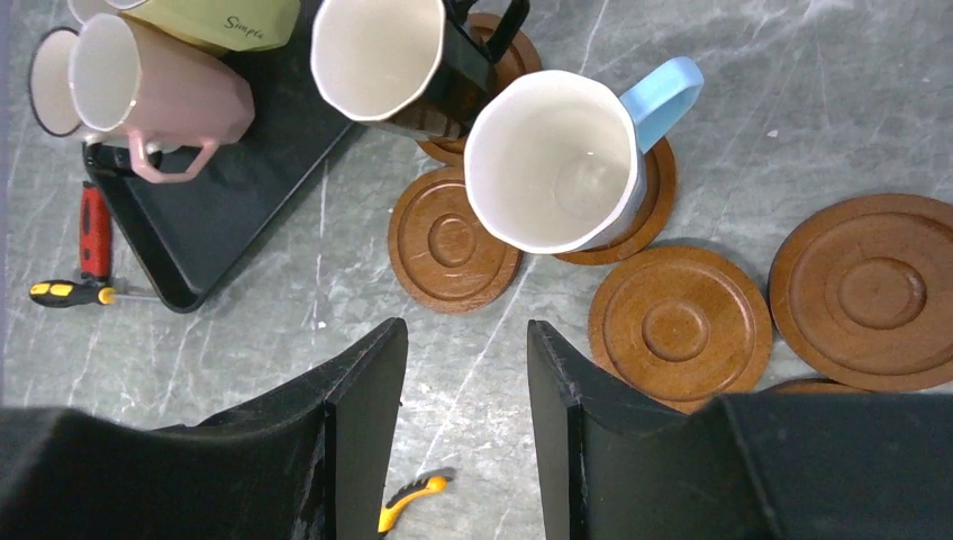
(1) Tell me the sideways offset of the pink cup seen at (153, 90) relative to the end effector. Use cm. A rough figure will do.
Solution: left by 23 cm
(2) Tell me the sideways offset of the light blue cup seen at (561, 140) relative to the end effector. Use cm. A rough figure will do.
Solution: right by 5 cm
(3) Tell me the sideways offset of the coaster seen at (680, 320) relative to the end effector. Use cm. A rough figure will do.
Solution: right by 13 cm
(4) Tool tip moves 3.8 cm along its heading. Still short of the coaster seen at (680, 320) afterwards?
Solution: yes
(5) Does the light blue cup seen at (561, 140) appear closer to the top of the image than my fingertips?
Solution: yes
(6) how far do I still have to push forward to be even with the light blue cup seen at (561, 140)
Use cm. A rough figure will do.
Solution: about 16 cm
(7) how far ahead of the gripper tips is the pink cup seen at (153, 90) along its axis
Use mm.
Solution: about 239 mm
